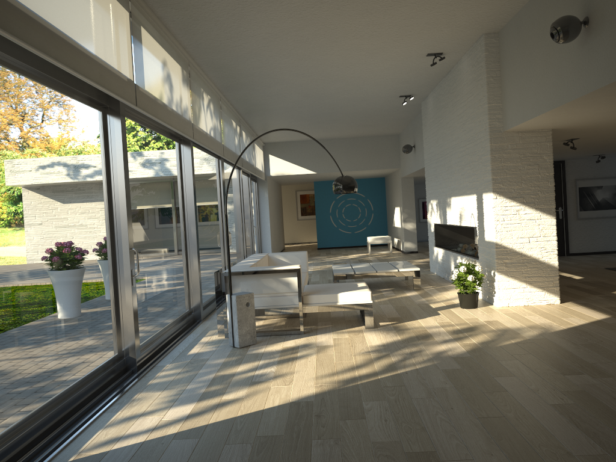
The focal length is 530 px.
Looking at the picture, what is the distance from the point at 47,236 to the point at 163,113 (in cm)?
209

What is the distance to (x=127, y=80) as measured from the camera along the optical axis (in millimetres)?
4077

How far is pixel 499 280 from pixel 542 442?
3.57 metres

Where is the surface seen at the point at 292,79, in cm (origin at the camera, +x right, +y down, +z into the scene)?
(-22, -202, 744)

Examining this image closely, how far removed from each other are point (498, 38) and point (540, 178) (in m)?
1.62

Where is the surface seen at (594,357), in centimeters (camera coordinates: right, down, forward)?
(208, 97, 389)

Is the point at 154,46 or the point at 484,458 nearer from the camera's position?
the point at 484,458

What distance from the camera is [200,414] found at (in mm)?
3214

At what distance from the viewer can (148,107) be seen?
454 centimetres

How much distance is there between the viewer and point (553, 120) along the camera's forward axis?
531 cm

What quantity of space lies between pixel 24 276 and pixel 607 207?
11.0m

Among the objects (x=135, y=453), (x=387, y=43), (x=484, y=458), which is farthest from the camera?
(x=387, y=43)

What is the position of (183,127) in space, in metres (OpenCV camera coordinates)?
(-1.33, -1.02, 5.68)

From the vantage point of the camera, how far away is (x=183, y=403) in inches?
135

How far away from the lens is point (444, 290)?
7.41 meters

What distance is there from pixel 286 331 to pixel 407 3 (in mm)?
3289

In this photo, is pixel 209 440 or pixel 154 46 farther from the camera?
pixel 154 46

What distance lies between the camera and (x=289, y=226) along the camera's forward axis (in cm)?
2103

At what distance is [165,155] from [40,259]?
8.30 ft

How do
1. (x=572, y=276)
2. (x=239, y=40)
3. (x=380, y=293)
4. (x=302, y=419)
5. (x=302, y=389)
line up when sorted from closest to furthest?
(x=302, y=419)
(x=302, y=389)
(x=239, y=40)
(x=380, y=293)
(x=572, y=276)

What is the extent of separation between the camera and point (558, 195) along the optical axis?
10898 millimetres

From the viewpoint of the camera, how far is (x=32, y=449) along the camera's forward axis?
2808mm

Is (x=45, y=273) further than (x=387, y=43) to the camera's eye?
No
